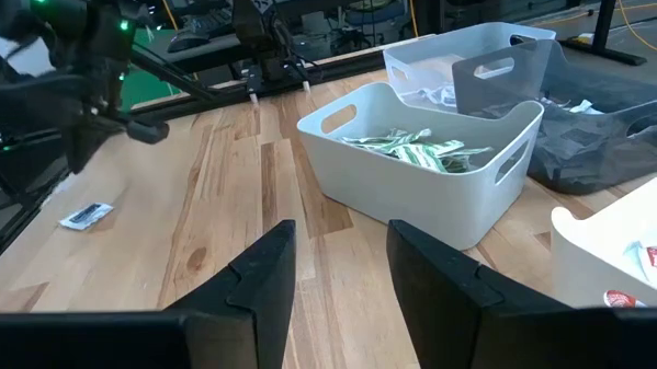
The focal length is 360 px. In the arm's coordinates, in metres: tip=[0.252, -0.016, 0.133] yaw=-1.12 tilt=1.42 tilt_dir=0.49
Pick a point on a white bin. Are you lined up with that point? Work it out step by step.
White bin: at (453, 205)
Where the gripper would land, going straight down: below the picture
Offset right in the picture ≈ 0.074 m
Offset up in the picture ≈ 0.131 m
Picture right, in the arm's axes = (cos(yaw), sin(yaw)) = (cos(-1.12), sin(-1.12)) = (0.436, -0.900)
Picture up, in the arm's axes = (-sin(yaw), cos(yaw)) = (0.900, 0.436)
Move = offset right × picture right + offset up × picture up = 0.074 × (0.436, -0.900) + 0.131 × (0.900, 0.436) = (0.150, -0.009) m
Target = tip + move = (0.252, -0.016) + (0.150, -0.009) = (0.402, -0.025) m
Distance to move = √(0.150² + (-0.009)²) = 0.150 m
Lined up (within 0.02 m)? 0.150 ≥ 0.02, so no
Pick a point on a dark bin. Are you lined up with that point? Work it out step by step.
Dark bin: at (595, 151)
Where the gripper would land, going straight down: below the picture
Offset right in the picture ≈ 0.218 m
Offset up in the picture ≈ 0.194 m
Picture right, in the arm's axes = (cos(yaw), sin(yaw)) = (cos(-1.12), sin(-1.12)) = (0.436, -0.900)
Picture up, in the arm's axes = (-sin(yaw), cos(yaw)) = (0.900, 0.436)
Move = offset right × picture right + offset up × picture up = 0.218 × (0.436, -0.900) + 0.194 × (0.900, 0.436) = (0.270, -0.112) m
Target = tip + move = (0.252, -0.016) + (0.270, -0.112) = (0.522, -0.128) m
Distance to move = √(0.270² + (-0.112)²) = 0.292 m
Lined up (within 0.02 m)? 0.292 ≥ 0.02, so no
